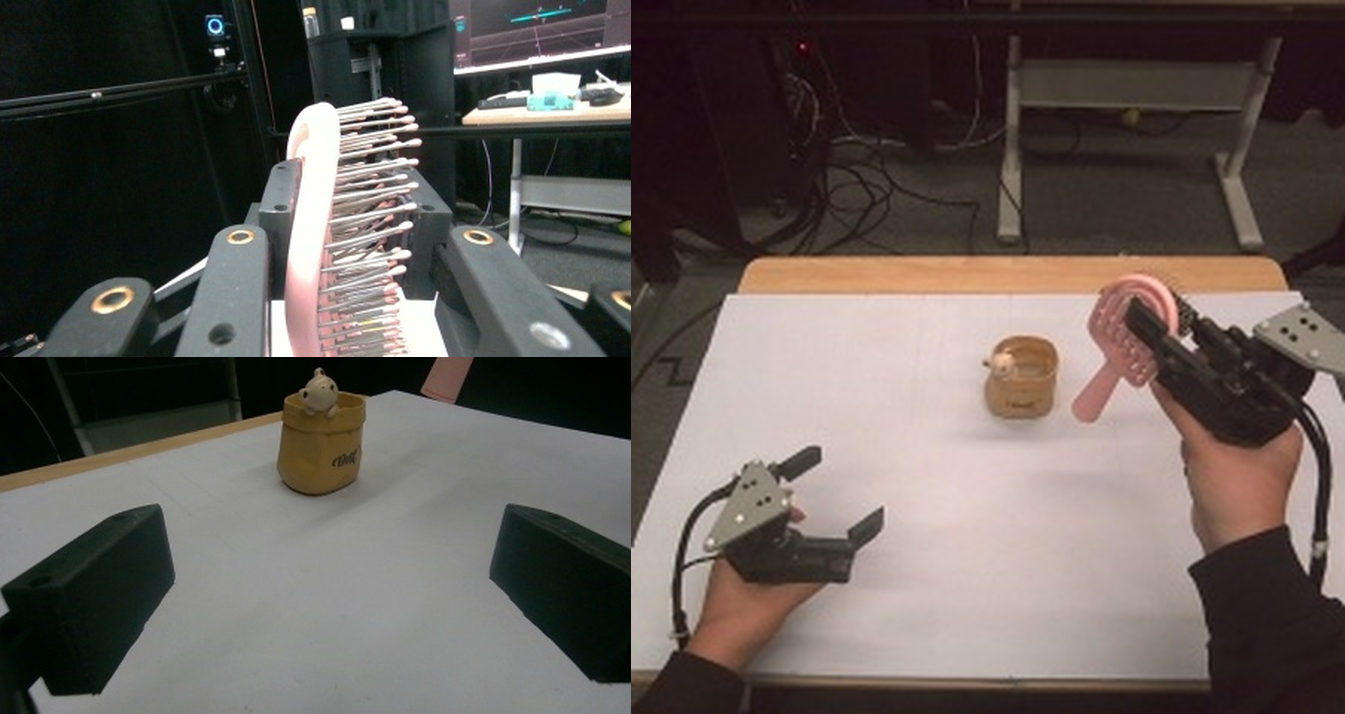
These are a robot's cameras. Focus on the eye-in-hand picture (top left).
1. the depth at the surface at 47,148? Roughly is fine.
3 feet
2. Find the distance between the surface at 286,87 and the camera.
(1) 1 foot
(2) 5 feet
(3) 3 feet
2
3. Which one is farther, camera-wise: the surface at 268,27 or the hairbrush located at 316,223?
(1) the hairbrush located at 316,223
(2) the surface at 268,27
2
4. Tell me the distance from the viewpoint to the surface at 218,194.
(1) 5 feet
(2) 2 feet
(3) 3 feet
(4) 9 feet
1
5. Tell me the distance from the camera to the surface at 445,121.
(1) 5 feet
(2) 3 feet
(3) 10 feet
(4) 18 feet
1
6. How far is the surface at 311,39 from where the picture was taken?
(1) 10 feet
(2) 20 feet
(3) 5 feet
3
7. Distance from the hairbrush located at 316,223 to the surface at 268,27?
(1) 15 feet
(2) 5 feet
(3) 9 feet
2
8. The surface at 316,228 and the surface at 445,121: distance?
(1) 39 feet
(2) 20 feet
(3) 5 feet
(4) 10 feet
3
